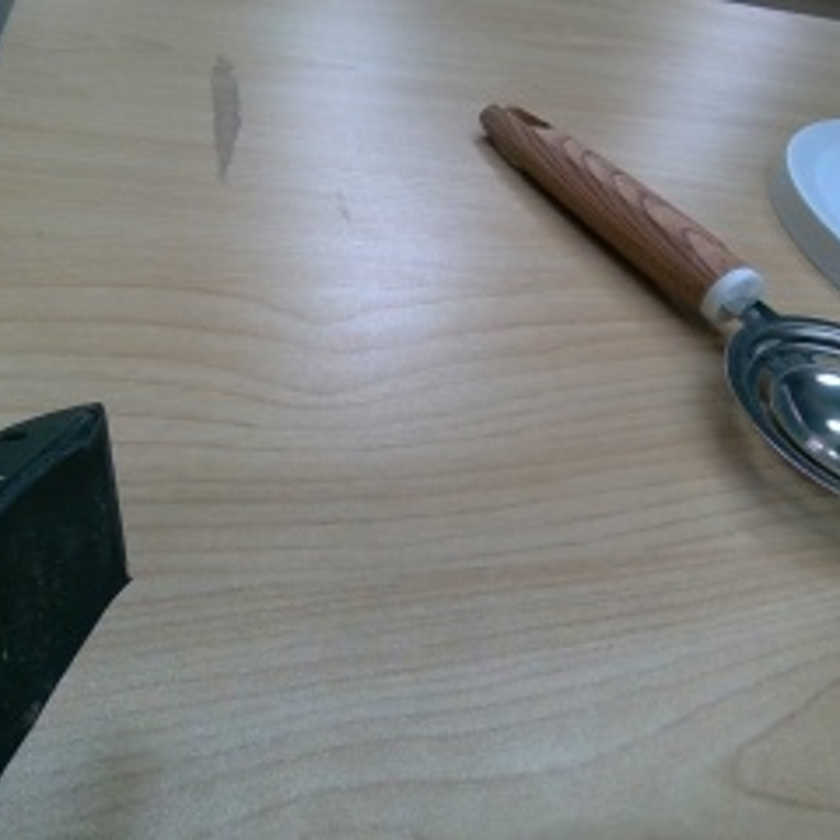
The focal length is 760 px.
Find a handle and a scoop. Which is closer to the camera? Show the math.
Handle: at (677, 253), depth ~ 21.4 cm
Scoop: at (827, 383), depth ~ 19.0 cm
Depths: 19.0 < 21.4
Closer: scoop
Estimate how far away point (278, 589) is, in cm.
13.4
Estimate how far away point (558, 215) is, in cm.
24.9
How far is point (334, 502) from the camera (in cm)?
14.9
